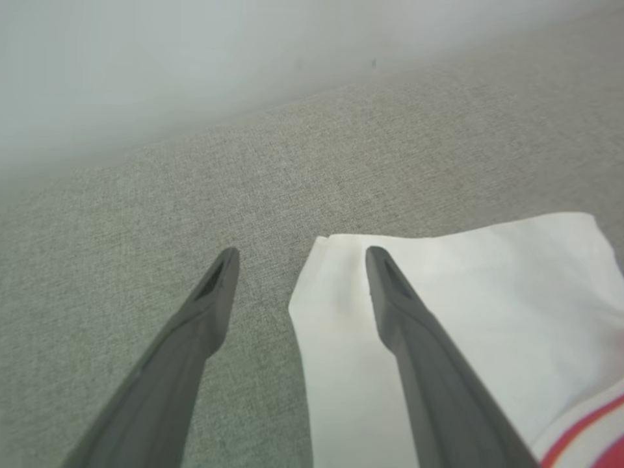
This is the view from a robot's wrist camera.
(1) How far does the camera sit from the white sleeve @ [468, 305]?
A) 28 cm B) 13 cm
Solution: B)
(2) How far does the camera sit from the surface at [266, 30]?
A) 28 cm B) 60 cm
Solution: A)
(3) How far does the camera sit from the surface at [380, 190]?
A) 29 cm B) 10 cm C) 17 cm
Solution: C)
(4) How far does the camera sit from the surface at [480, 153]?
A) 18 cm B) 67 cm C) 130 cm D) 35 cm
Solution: A)
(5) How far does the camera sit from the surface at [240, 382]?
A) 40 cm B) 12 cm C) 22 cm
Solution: B)
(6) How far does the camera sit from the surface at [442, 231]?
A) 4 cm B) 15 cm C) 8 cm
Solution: B)
